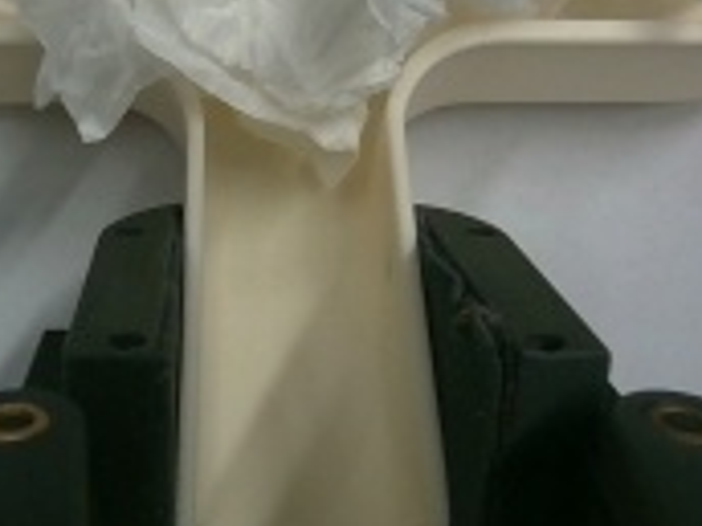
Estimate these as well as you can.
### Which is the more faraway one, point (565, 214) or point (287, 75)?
point (565, 214)

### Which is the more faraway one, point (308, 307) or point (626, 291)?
point (626, 291)

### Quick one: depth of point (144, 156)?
119 millimeters

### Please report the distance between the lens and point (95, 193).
120 millimeters

